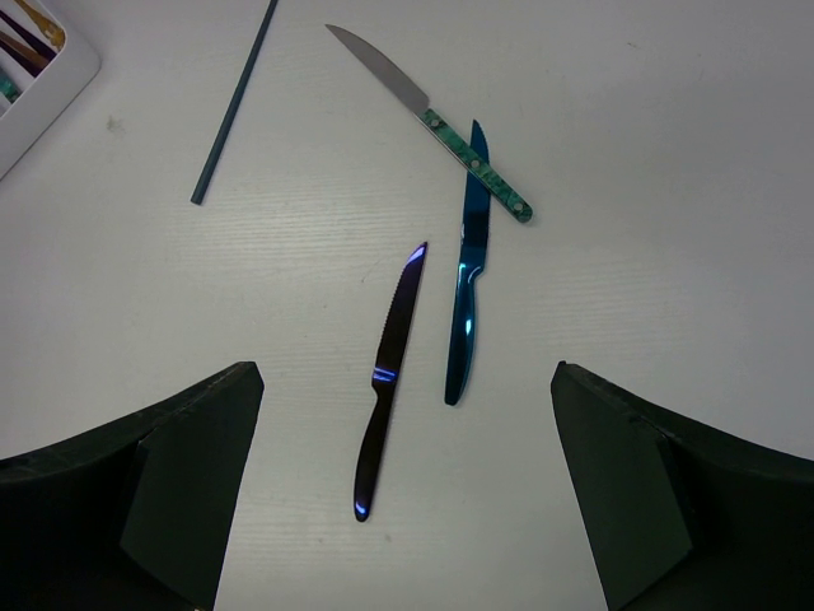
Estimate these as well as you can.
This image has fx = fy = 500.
[request] How far across, left or right, is the teal handle at pixel column 473, row 162 from the jaws?
1) 5.1cm to the left
2) 5.1cm to the right
[reply] 2
[request] how far is the blue knife off the gripper centerline, left or right?
1) 5.3cm to the left
2) 5.3cm to the right
[reply] 2
[request] Along the line the hand is pointing, how far ahead of the fingertips does the teal handle at pixel column 473, row 162 lie?
1) 78.1cm
2) 24.0cm
3) 140.8cm
4) 43.3cm
[reply] 2
